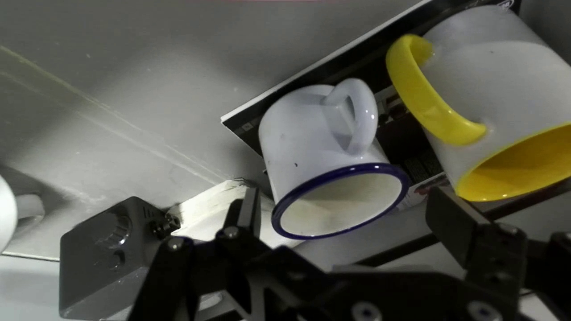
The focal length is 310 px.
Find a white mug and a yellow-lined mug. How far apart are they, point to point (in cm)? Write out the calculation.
White mug: pixel (300, 127), depth ≈ 19.2 cm
Yellow-lined mug: pixel (486, 96), depth ≈ 16.0 cm
Offset in the image plane ≈ 9.6 cm
Depth offset = 19.2 − 16.0 = 3.2 cm
Straight-line distance = √(offset in the image plane² + depth offset²) = √(9.6² + 3.2²) = 10.1 cm
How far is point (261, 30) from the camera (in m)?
0.174
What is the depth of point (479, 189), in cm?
20.0
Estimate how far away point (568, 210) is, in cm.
31.9
